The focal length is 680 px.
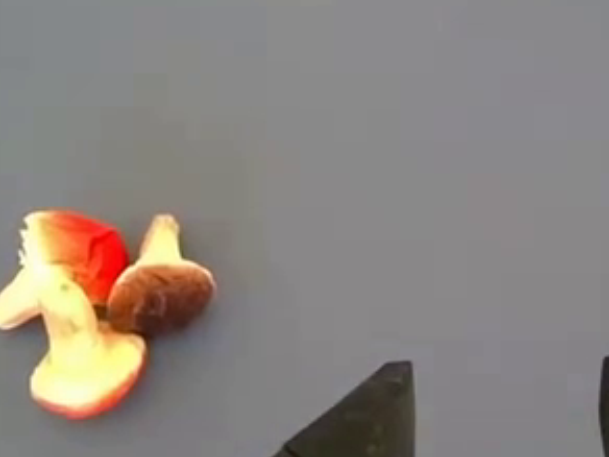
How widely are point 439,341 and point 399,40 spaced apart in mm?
106

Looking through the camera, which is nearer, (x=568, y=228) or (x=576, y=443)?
(x=576, y=443)

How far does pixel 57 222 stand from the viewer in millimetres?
192

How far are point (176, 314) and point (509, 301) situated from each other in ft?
0.312

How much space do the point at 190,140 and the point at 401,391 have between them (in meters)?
0.149

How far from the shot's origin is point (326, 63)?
232 millimetres

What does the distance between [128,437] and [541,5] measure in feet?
0.646

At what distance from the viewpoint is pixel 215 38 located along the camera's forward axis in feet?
0.779

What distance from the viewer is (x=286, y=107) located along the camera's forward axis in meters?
0.226

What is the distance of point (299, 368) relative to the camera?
0.632 ft

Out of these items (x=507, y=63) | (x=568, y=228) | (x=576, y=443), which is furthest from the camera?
(x=507, y=63)

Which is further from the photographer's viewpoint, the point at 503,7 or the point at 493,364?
the point at 503,7

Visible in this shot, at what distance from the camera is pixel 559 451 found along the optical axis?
0.587ft

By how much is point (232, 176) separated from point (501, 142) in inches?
3.41

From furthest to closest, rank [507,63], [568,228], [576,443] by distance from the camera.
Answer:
1. [507,63]
2. [568,228]
3. [576,443]

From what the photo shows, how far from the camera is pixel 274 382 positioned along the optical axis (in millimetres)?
191

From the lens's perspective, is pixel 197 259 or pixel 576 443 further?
pixel 197 259

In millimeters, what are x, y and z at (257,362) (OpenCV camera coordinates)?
(-12, 38, 194)

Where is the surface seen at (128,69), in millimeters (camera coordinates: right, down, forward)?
(-54, -50, 233)

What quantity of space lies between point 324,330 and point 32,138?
0.106 meters

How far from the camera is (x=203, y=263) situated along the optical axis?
0.676 ft

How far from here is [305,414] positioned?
18.7 centimetres

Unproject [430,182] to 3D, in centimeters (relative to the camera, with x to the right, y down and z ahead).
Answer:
(4.0, -1.5, 21.4)
